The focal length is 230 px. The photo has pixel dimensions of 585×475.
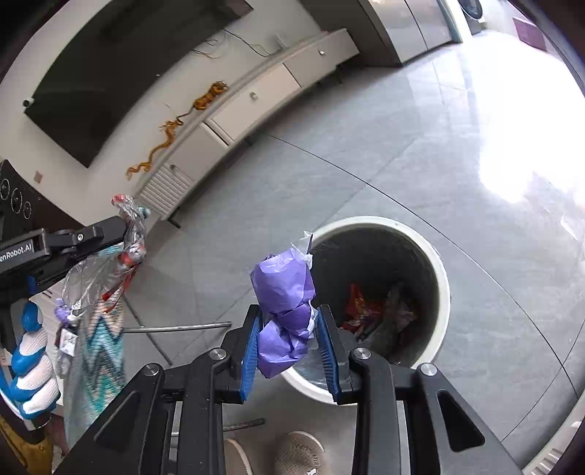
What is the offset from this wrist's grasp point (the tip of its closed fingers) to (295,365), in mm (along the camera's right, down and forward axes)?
(9, 113, 149)

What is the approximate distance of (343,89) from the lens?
1.138 meters

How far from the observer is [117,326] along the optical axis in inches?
9.11

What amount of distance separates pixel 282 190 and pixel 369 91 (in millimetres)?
811

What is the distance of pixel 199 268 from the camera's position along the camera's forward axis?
99.9 cm

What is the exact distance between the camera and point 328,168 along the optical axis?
82.2 centimetres

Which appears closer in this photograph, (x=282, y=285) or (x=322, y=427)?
(x=282, y=285)

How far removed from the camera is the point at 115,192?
1235 mm

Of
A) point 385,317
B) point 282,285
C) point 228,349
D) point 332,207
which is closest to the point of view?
point 228,349

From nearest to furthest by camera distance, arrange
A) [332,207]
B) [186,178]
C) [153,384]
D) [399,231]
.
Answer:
[153,384]
[399,231]
[332,207]
[186,178]

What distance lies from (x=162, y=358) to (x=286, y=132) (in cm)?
137.3

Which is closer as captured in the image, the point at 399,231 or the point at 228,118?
the point at 399,231

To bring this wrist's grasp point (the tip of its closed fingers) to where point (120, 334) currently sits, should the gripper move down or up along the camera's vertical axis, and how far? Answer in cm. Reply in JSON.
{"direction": "down", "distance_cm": 7.2}

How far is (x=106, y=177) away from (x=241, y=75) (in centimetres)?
117.9

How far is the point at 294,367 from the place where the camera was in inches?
10.61

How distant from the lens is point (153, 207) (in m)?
1.221

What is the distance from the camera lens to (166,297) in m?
1.065

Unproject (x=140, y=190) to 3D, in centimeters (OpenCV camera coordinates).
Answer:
(-89.6, -39.1, 111.2)

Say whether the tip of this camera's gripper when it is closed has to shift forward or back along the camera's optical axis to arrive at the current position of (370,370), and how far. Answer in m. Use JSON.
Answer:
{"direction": "back", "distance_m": 0.061}

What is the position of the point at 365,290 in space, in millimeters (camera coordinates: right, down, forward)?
(144, 66, 399)

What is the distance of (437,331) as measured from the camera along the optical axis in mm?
187

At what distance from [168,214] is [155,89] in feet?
2.871

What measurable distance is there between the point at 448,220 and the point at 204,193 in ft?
4.604

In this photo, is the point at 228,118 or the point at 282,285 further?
the point at 228,118

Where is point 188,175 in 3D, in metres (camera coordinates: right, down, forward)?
(-0.607, -0.477, 1.211)

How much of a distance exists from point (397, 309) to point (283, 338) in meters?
0.325

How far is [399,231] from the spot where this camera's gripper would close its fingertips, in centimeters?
21.0
